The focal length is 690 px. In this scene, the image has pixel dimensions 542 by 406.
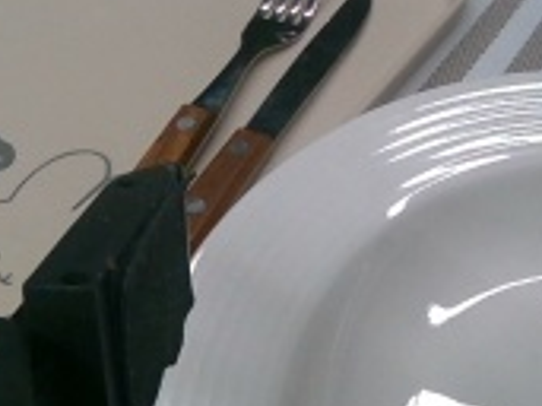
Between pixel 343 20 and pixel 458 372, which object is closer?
pixel 458 372

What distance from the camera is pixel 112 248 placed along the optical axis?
7.6cm

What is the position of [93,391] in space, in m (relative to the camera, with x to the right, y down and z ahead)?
(-0.018, 0.019, 0.072)

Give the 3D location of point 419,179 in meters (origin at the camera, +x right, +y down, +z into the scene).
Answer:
(0.039, -0.006, 0.177)

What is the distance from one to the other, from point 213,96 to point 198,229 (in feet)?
0.210

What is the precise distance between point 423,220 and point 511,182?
2.7cm

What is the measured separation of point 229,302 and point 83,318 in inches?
3.40

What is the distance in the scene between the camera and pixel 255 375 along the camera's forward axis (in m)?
0.146

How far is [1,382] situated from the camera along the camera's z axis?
6.3cm

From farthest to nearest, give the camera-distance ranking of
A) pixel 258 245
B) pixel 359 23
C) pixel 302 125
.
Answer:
pixel 359 23, pixel 302 125, pixel 258 245

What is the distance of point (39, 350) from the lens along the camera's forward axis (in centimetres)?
7.1

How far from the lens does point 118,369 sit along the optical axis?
0.073m

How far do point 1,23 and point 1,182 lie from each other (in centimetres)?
9.9

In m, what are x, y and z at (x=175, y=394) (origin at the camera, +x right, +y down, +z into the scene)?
(-0.019, 0.039, 0.141)

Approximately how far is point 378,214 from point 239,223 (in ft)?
0.115

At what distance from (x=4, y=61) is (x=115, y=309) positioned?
236 mm

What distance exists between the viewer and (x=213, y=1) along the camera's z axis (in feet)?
0.965

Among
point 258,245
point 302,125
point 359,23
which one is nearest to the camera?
point 258,245

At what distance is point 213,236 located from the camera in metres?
0.164

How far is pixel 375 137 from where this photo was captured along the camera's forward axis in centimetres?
18.3

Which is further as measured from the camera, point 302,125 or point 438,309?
point 302,125

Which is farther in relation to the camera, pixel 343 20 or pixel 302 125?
pixel 343 20

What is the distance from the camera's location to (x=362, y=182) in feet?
0.577
